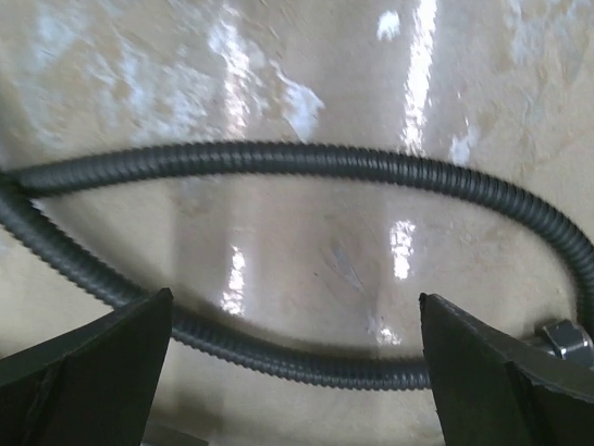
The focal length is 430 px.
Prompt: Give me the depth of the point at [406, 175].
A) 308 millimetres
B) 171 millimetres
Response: B)

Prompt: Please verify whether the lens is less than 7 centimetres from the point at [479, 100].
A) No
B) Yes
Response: A)

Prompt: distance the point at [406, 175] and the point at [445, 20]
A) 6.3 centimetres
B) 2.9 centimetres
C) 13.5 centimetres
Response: A)

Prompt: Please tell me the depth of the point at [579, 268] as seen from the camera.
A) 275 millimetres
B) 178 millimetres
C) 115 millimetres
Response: B)

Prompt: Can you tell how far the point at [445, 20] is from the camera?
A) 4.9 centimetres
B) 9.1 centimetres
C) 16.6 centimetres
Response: C)

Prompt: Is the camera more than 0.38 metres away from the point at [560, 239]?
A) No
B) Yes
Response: A)

